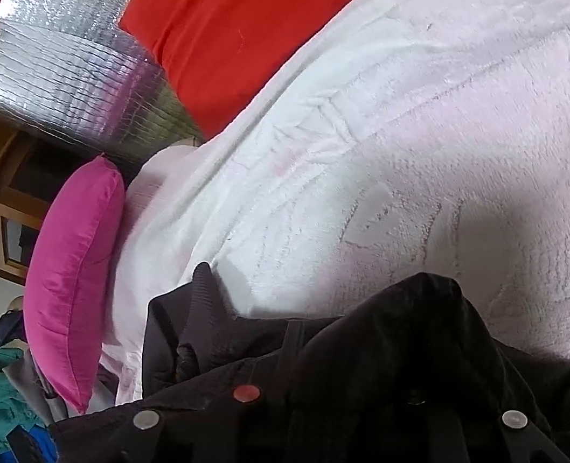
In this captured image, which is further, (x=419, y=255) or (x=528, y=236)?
(x=419, y=255)

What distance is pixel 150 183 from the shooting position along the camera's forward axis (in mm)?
452

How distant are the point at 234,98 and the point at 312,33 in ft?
0.46

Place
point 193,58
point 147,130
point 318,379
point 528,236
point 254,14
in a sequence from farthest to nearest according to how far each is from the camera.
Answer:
point 147,130 > point 193,58 > point 254,14 > point 528,236 > point 318,379

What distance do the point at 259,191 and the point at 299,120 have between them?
0.07 m

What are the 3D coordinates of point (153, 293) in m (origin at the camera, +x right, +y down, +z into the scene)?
(-0.167, 0.077, 0.391)

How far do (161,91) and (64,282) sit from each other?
1.688 ft

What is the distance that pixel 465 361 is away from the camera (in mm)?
76

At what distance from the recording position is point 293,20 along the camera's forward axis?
1.152ft

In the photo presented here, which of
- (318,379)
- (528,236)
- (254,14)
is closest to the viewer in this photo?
(318,379)

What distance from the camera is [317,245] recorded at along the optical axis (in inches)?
7.83

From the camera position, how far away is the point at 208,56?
1.410 ft

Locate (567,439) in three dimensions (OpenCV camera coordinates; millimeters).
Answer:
(87, 67, 59)

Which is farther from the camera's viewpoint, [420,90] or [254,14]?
[254,14]

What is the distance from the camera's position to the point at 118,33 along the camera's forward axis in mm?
539

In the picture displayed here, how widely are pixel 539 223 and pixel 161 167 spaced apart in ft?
1.55

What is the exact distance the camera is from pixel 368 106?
203 mm

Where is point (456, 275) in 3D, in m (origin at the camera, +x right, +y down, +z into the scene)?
(0.070, 0.018, 0.122)

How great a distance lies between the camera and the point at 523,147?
0.11m

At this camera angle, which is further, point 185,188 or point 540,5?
point 185,188

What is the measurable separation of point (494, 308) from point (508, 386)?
39 mm

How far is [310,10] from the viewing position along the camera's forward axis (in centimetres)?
33.9

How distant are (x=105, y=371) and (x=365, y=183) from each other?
2.217ft
